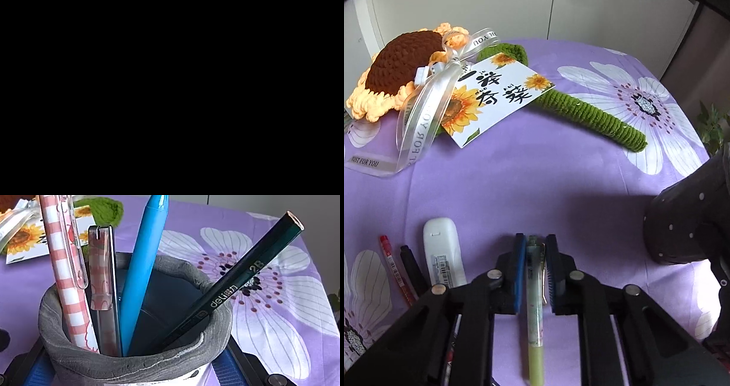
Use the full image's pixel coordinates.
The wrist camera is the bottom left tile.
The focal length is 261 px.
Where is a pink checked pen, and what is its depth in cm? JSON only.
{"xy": [64, 267], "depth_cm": 8.9}
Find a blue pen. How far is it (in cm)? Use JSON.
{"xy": [144, 263], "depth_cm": 10.8}
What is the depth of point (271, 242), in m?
0.07
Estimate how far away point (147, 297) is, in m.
0.13
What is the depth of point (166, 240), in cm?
33.9
